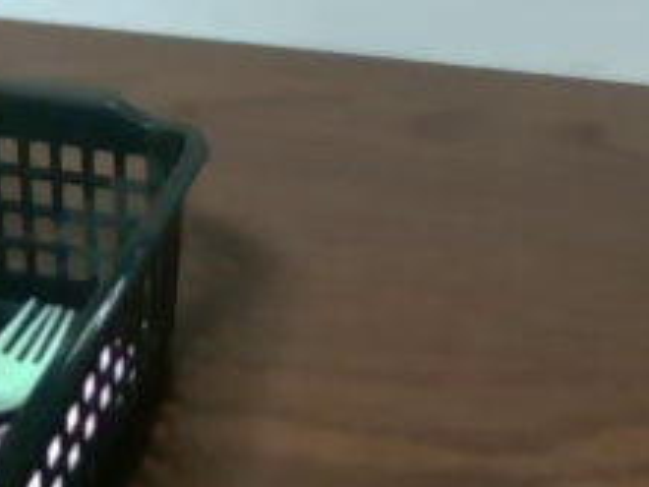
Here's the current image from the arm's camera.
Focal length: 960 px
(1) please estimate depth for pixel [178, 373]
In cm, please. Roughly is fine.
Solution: about 37 cm
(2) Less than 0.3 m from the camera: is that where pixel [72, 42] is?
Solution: no
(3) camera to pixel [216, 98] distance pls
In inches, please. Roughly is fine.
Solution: about 22 in
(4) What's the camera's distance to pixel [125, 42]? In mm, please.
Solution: about 619 mm
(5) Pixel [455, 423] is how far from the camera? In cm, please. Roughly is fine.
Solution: about 35 cm
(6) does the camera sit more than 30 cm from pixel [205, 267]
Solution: yes
